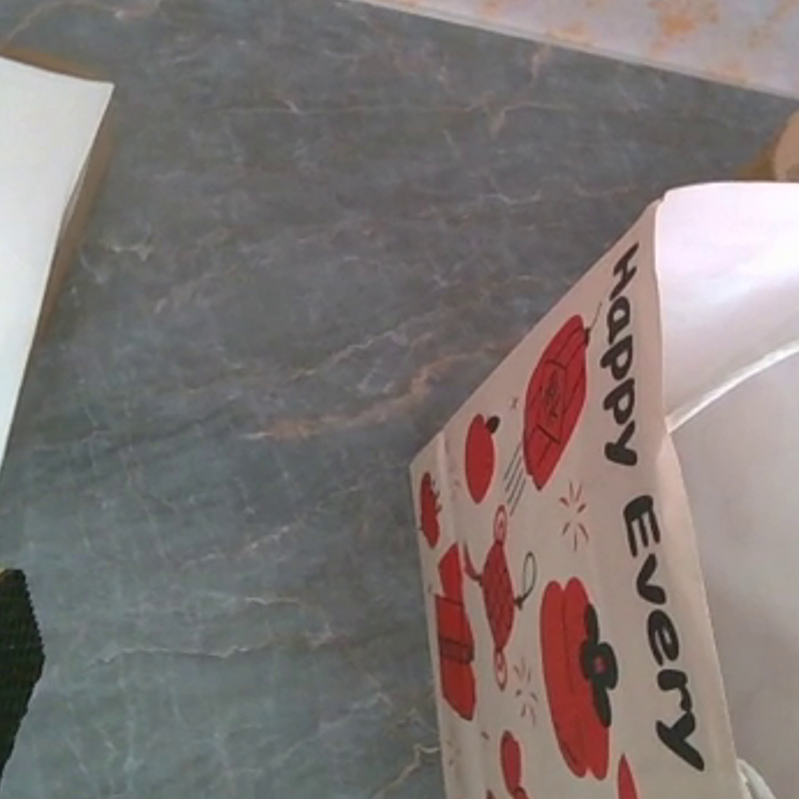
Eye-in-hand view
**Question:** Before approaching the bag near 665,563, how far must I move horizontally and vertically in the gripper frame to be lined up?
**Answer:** right by 46 millimetres; down by 87 millimetres

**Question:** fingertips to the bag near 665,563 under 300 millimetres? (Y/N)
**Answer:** Y

